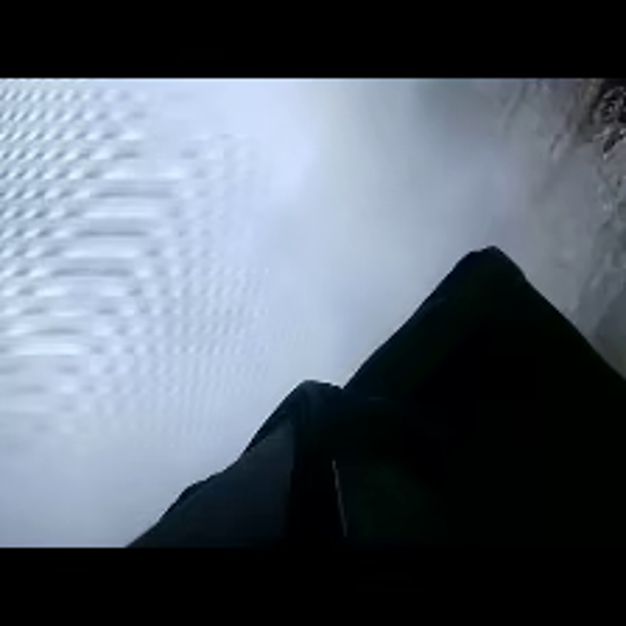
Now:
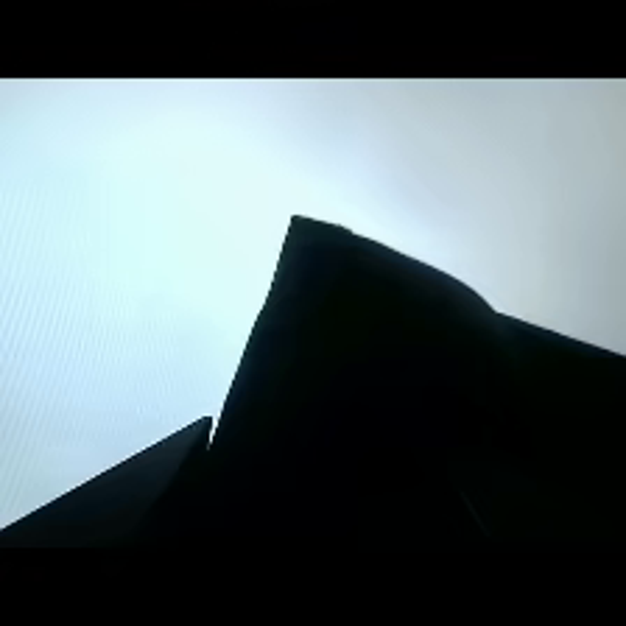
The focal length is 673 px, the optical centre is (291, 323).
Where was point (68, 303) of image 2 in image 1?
[228, 155]
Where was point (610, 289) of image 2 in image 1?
out of view
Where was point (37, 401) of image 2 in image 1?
[159, 236]
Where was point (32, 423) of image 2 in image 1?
[145, 255]
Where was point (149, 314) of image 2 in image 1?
[299, 202]
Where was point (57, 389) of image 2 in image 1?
[182, 234]
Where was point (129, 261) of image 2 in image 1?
[304, 142]
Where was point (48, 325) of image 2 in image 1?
[200, 168]
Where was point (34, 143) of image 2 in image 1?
out of view
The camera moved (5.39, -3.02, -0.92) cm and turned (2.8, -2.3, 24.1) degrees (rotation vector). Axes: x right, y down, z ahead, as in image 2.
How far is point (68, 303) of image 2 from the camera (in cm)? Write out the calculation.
Match in image 1: (228, 155)
Lens distortion: small
Without the rotation = (228, 155) rotated by (-2.8, 2.3, -24.1) degrees = (200, 223)
Disparity in x = 200 - 68 = 132 px
Pixels from centre = 200 - 291 = -91 px
Depth = (focal length * move right - pixels from centre * move ahead) / disparity = (673 * 5.39 - (-91) * (-0.92)) / 132 = (3627.47 - 83.72) / 132 = 3543.75 / 132 = 26.8 cm
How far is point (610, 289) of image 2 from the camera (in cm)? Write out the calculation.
Match in image 1: out of view, so can't triangulate
Estimated depth ~ 29.6 cm
